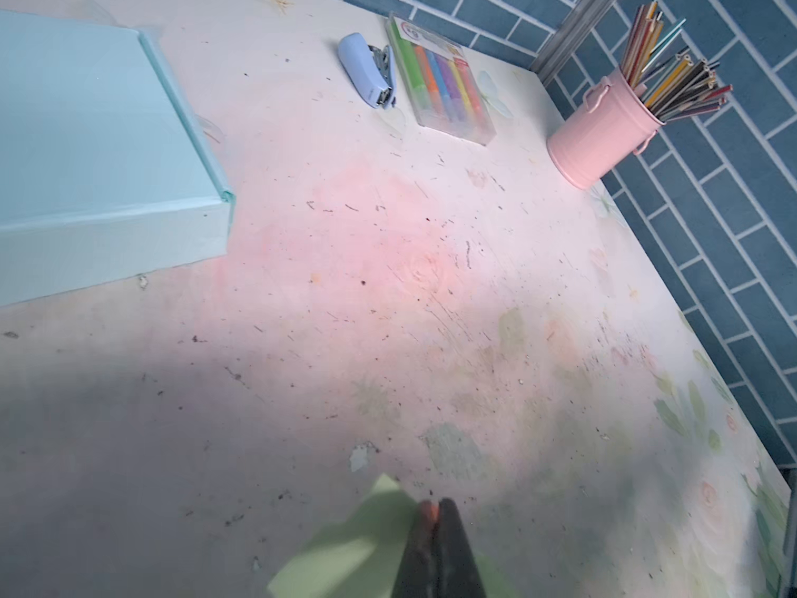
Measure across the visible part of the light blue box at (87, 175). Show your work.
Real size ≈ 11.8 cm
Endpoints: (87, 23), (87, 285)
Size in the image = 285 - 23 = 262 px
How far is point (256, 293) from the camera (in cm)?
20.3
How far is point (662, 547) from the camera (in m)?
0.301
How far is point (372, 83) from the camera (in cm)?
31.6
